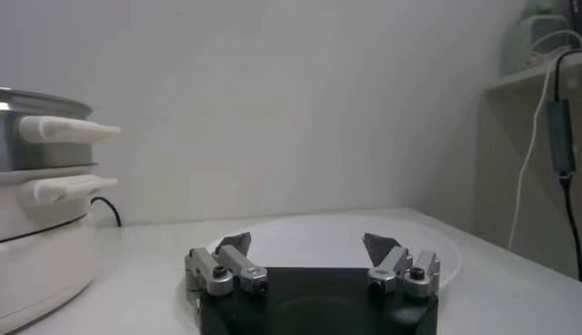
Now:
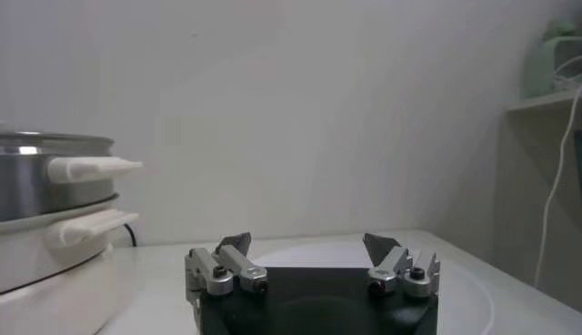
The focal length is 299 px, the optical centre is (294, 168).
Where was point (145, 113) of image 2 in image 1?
[127, 92]
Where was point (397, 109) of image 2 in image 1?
[380, 87]
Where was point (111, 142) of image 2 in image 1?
[89, 109]
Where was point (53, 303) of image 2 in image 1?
[29, 261]
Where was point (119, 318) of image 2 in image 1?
[101, 285]
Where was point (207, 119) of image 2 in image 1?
[190, 98]
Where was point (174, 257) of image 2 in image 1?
[160, 237]
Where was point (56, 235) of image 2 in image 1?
[30, 192]
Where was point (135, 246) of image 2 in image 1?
[119, 226]
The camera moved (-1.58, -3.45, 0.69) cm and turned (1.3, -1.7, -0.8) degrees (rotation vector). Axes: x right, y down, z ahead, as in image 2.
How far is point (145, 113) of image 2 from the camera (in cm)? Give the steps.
In image 1: (127, 92)
Lens distortion: small
Without the rotation = (127, 92) rotated by (-1.3, 1.7, 0.8) degrees = (140, 98)
Disparity in y = 98 - 113 = -15 px
Pixels from centre = 98 - 168 = -70 px
Depth = (focal length × move down - pixels from centre × move ahead) / disparity = (299 × (-3.45) - (-70) × 0.69) / (-15) = (-1031.55 - (-48.3)) / (-15) = -983.25 / (-15) = 65.5 cm
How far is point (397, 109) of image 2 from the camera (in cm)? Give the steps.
In image 1: (380, 87)
Lens distortion: small
Without the rotation = (380, 87) rotated by (-1.3, 1.7, 0.8) degrees = (390, 95)
Disparity in y = 95 - 109 = -14 px
Pixels from centre = 95 - 168 = -73 px
Depth = (focal length × move down - pixels from centre × move ahead) / disparity = (299 × (-3.45) - (-73) × 0.69) / (-14) = (-1031.55 - (-50.37)) / (-14) = -981.18 / (-14) = 70.1 cm
